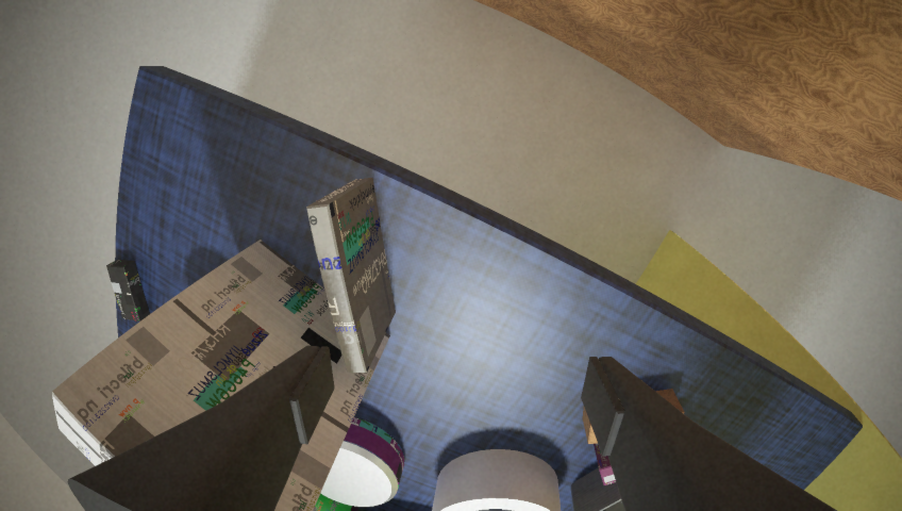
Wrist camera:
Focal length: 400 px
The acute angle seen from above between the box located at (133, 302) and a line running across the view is 89°.
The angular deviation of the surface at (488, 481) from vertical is 0°.
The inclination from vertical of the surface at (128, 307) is 89°.
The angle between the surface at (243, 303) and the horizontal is 90°.
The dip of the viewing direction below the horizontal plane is 68°.
